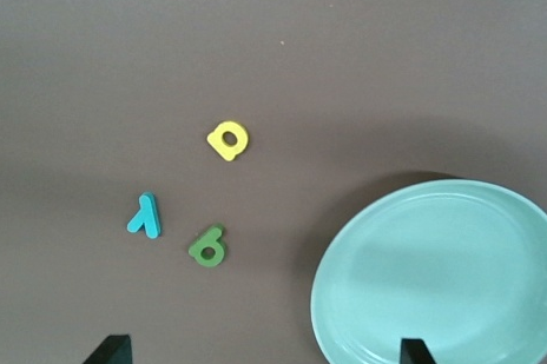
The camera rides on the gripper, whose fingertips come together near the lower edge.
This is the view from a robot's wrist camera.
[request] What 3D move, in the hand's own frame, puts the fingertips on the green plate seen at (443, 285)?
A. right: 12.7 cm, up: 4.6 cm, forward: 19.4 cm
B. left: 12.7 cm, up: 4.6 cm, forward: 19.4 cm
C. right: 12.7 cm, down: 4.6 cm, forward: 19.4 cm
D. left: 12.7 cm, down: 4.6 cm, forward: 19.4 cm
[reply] C
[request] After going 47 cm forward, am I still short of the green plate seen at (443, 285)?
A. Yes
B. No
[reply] B
